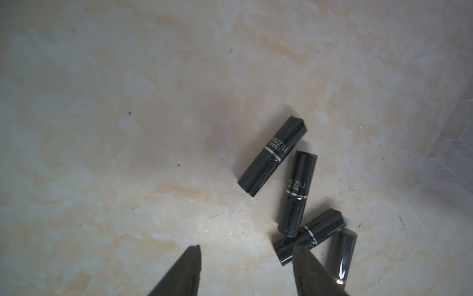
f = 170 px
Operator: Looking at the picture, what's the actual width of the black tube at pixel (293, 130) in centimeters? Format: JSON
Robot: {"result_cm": 1.8}
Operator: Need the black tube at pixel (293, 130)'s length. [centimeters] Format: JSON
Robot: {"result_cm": 7.5}
